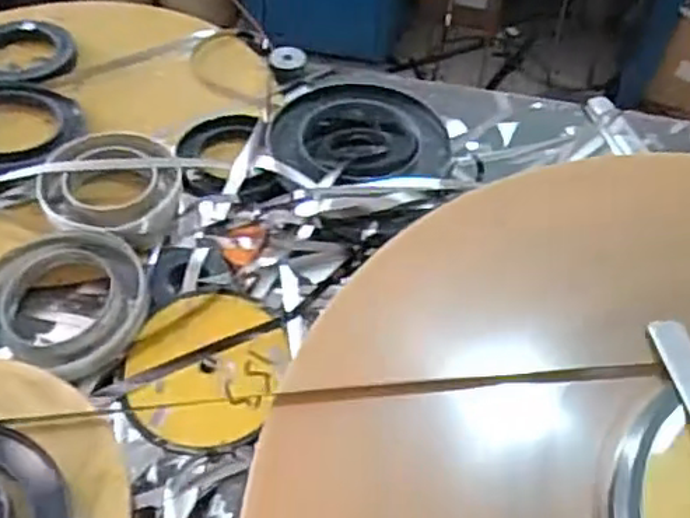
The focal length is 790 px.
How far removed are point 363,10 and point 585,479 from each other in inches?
72.47

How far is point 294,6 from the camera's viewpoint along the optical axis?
211.2cm

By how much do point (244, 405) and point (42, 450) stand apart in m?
0.159

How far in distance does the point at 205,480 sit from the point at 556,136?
0.556 m

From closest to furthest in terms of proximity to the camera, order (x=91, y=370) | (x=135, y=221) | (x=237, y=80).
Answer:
(x=91, y=370), (x=135, y=221), (x=237, y=80)

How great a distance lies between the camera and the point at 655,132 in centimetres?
91.9

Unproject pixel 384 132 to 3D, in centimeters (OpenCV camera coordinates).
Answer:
(4.2, -13.3, 84.5)

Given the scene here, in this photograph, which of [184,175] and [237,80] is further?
[237,80]

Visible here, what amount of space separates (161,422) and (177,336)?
81 millimetres

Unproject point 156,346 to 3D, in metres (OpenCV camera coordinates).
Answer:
(-0.162, 0.076, 0.680)

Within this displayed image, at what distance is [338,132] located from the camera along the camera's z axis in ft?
2.762

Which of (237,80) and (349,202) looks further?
(237,80)

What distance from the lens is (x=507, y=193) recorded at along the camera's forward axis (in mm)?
761

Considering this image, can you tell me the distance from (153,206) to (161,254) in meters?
0.072

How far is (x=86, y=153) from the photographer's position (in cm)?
81.7

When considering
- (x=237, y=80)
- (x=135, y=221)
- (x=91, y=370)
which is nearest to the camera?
(x=91, y=370)

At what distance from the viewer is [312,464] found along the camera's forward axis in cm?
55.7

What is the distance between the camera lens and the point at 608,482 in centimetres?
55.5

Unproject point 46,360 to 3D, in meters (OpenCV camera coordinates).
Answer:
(-0.253, 0.087, 0.675)

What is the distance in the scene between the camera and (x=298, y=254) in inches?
30.19

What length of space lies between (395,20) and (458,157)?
4.929 ft

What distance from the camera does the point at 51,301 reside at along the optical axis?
72.7 cm

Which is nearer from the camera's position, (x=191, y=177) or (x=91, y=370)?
(x=91, y=370)
